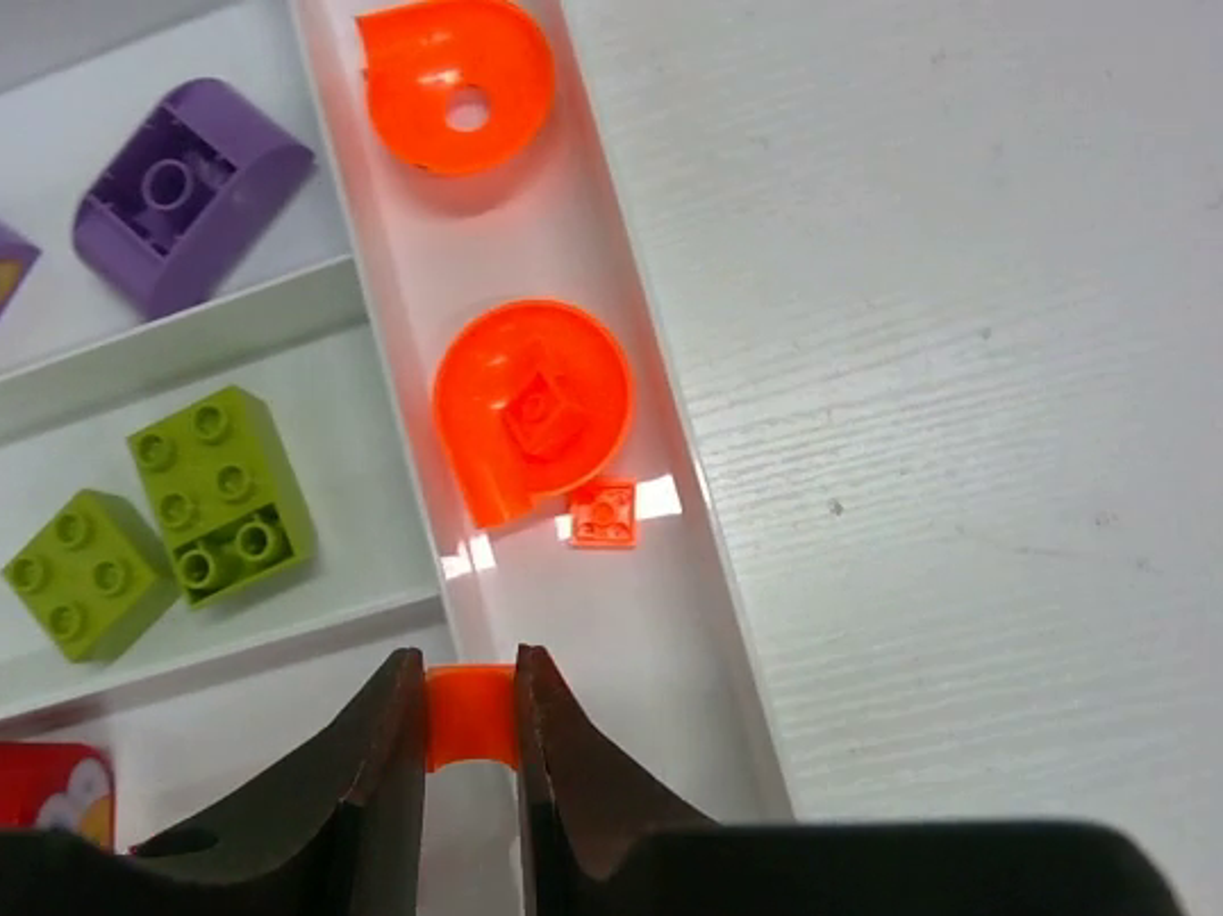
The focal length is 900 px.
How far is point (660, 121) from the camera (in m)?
0.234
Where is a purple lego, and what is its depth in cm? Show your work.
Pixel: (210, 169)
Edges: (113, 286), (259, 109)
Size in pixels = √((259 - 113)² + (286 - 109)²) = 229 px
Actual size ≈ 5.9 cm
Depth = focal length · actual size / size in pixels = 900 · 5.9 / 229 = 23.2 cm
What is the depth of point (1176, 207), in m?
0.213
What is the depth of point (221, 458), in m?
0.217
